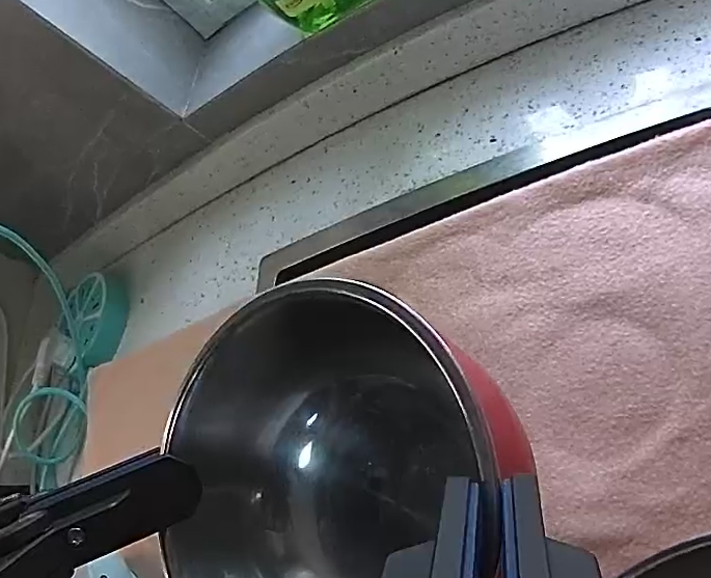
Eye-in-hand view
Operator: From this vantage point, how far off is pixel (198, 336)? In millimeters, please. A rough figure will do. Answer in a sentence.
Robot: The z-distance from the camera to pixel (198, 336) is 472 mm.
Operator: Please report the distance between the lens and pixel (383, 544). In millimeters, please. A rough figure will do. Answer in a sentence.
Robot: Judging by eye, pixel (383, 544) is 166 mm from the camera.
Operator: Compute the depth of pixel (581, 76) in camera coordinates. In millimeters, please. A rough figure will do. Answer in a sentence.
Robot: The z-distance from the camera to pixel (581, 76) is 389 mm.
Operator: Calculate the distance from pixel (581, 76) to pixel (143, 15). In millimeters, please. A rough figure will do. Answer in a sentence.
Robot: As the crow flies, pixel (581, 76) to pixel (143, 15) is 381 mm.
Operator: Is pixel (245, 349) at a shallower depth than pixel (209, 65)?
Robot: yes
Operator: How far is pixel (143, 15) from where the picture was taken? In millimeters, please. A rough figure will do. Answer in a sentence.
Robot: Seen from the camera, pixel (143, 15) lies at a depth of 521 mm.
